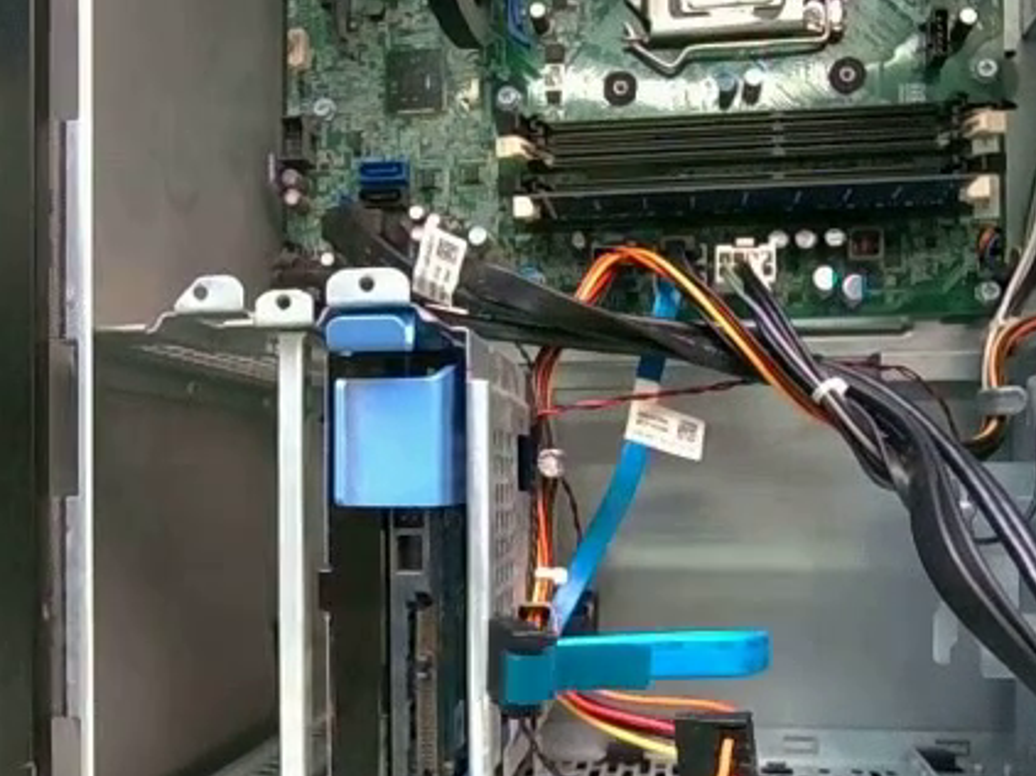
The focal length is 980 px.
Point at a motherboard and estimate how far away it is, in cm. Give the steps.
Position in the image: (710, 69)
Edge pixels: (288, 97), (1007, 97)
Size in the image = 1007 - 288 = 719 px
Actual size ~ 24.3 cm
Depth = focal length * actual size / size in the image = 980 * 24.3 / 719 = 33.1 cm
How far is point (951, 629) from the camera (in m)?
0.274
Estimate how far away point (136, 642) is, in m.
0.247
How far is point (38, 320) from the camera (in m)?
0.190
